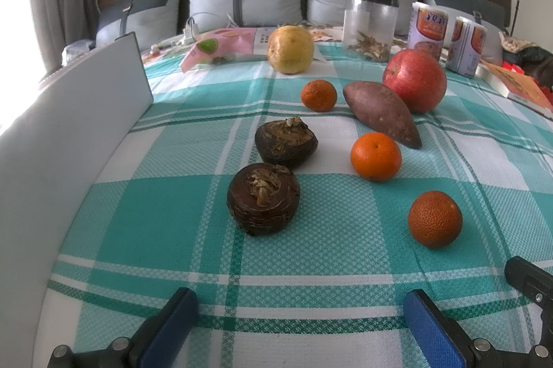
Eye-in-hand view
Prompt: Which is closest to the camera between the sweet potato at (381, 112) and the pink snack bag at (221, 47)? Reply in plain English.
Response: Pretty sure it's the sweet potato.

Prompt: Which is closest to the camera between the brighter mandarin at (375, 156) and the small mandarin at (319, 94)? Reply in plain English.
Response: Pretty sure it's the brighter mandarin.

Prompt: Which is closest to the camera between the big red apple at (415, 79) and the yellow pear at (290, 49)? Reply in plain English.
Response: Pretty sure it's the big red apple.

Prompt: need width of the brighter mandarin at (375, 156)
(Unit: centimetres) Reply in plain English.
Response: Maybe 3.3 cm.

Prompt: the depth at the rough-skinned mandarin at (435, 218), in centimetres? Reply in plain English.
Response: Looks like 11.2 cm.

